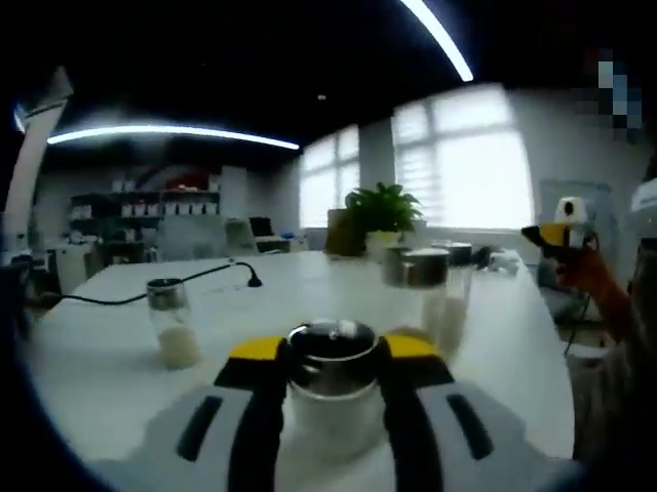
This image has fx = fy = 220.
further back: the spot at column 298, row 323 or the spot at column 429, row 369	the spot at column 298, row 323
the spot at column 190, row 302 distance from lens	14 inches
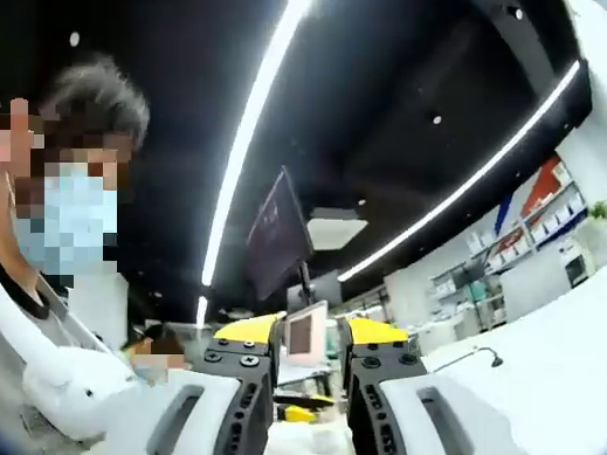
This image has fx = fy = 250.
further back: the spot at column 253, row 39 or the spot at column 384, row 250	the spot at column 384, row 250
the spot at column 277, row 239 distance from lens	39 inches
